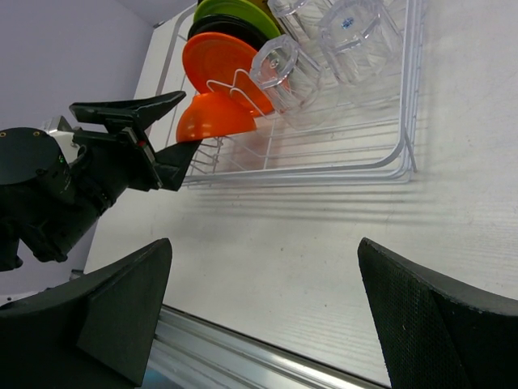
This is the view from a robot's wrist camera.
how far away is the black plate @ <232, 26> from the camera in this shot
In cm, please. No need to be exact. 40 centimetres
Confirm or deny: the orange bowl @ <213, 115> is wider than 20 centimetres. no
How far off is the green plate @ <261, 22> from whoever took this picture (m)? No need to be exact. 0.40 metres
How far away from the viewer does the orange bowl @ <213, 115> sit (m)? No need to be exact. 0.40 metres
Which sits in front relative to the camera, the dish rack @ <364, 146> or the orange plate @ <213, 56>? the dish rack
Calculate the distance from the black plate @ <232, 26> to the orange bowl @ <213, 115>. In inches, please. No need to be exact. 5 inches
